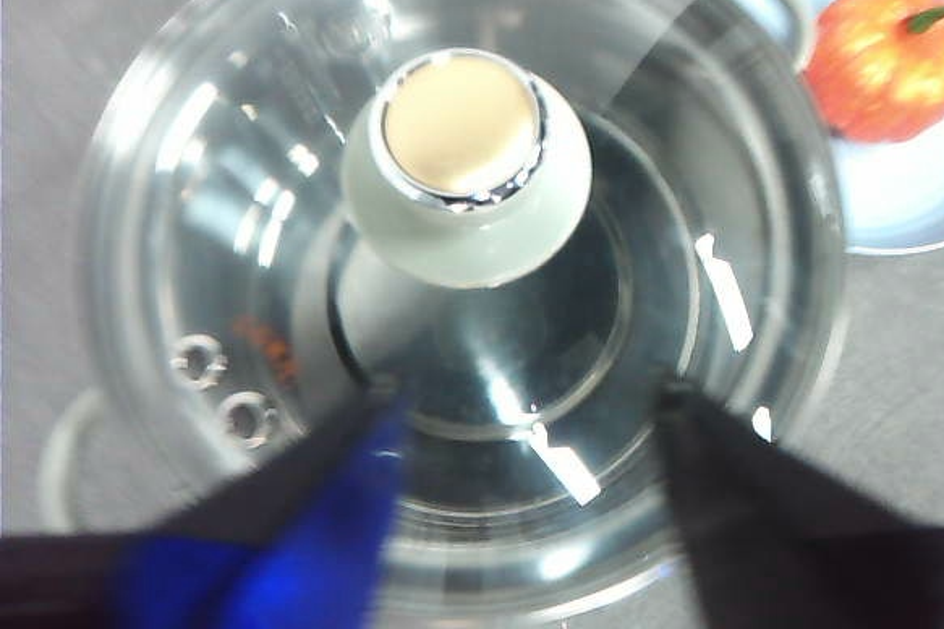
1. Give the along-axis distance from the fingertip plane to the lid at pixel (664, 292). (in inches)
5.9
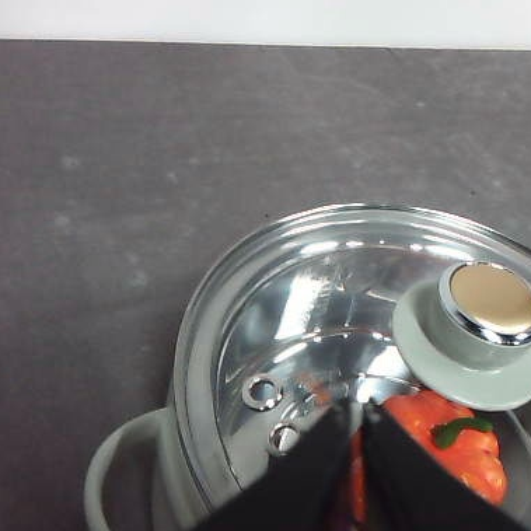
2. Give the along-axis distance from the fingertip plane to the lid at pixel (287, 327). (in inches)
7.2
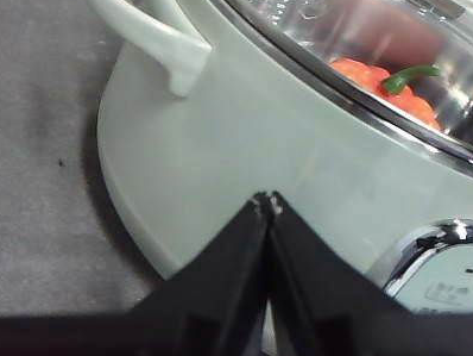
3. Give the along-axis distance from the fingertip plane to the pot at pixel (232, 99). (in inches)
2.5
